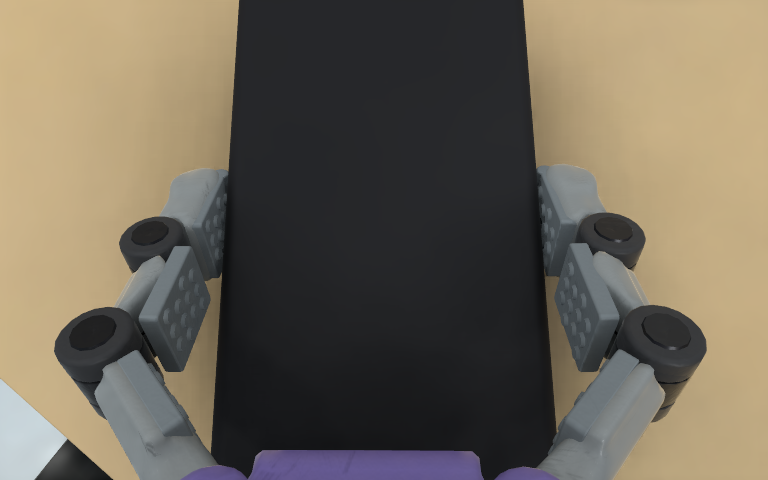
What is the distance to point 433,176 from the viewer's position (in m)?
0.121

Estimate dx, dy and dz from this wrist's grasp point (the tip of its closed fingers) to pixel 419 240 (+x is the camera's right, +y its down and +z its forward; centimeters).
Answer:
(0.9, 1.0, -1.2)

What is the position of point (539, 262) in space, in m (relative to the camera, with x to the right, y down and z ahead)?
(0.035, 0.005, 0.117)

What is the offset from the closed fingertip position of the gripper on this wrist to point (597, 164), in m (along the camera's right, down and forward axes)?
(0.064, -0.013, 0.025)

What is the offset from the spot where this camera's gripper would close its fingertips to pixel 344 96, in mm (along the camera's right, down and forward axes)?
(-9, -26, -3)

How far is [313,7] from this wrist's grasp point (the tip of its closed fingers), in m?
0.053

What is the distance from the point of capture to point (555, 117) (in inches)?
6.26

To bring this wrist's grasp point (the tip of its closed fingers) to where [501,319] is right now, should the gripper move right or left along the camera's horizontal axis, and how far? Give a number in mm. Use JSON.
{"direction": "right", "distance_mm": 26}

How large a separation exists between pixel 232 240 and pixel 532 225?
0.069 metres

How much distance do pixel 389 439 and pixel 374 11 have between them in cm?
10.3

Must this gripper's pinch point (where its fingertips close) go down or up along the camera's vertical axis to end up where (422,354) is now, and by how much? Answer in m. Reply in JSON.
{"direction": "down", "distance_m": 0.034}

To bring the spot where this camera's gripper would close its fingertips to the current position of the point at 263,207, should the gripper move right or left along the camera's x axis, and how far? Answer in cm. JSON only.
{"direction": "left", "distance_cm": 2.8}

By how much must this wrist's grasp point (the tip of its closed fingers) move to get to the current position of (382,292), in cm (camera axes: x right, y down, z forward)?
(0.0, 2.1, -1.4)

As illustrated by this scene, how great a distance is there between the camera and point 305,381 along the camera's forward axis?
0.112 metres

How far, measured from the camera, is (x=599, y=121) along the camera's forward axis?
0.158 meters

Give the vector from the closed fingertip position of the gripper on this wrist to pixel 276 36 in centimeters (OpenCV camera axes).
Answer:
(-2.7, -4.2, 0.1)

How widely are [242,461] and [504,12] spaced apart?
0.122 m

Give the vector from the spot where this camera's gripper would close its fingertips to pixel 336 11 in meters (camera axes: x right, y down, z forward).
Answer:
(-0.012, -0.049, 0.002)

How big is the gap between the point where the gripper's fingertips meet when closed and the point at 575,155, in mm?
66

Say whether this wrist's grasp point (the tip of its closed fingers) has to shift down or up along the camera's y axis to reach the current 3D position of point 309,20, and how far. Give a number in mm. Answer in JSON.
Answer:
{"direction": "up", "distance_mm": 46}
